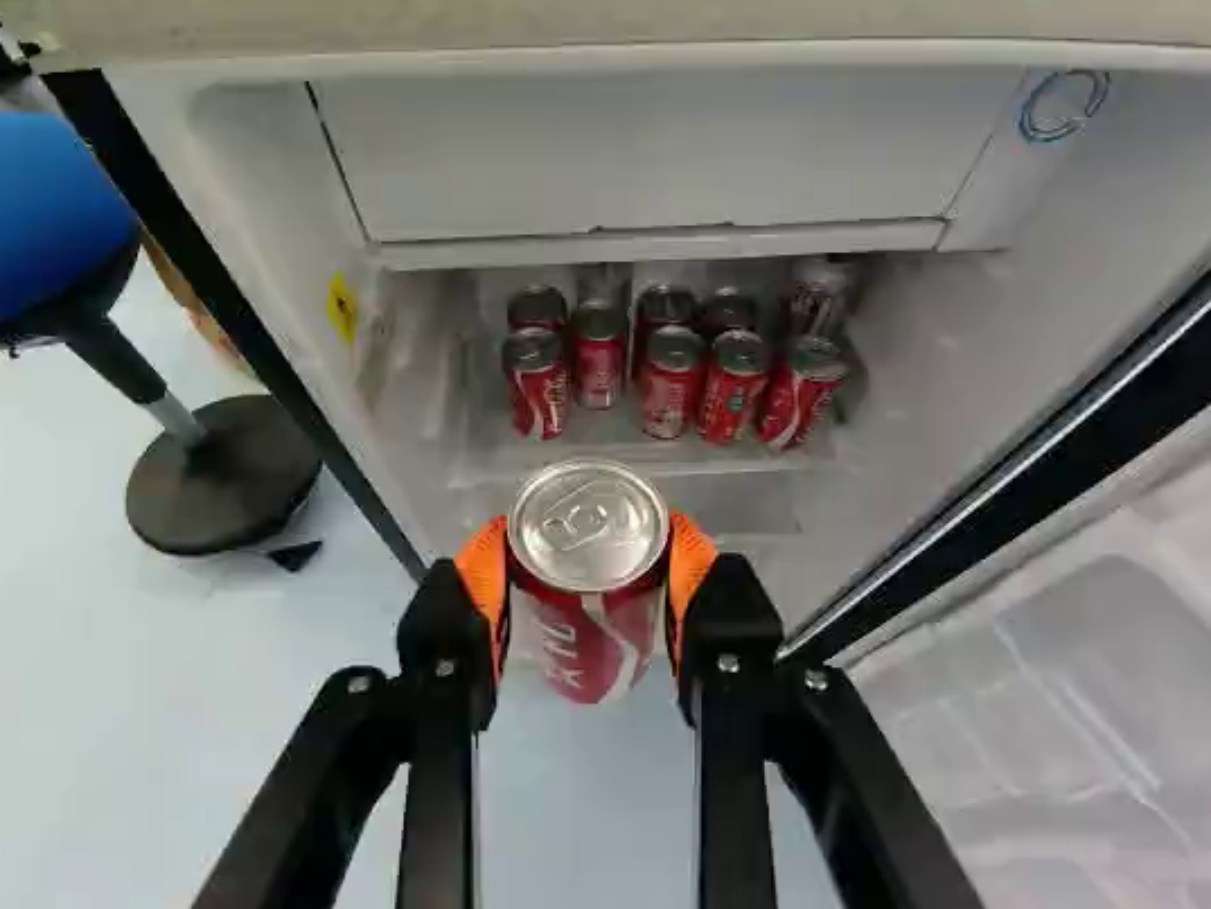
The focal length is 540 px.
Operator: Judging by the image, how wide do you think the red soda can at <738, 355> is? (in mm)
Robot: 45
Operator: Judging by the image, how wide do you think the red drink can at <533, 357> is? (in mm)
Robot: 52
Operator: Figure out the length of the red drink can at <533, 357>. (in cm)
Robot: 10.2
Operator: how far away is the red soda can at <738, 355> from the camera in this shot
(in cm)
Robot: 43.8
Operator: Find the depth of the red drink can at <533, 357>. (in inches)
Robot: 17.7
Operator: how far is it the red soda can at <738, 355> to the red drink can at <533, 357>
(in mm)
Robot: 168
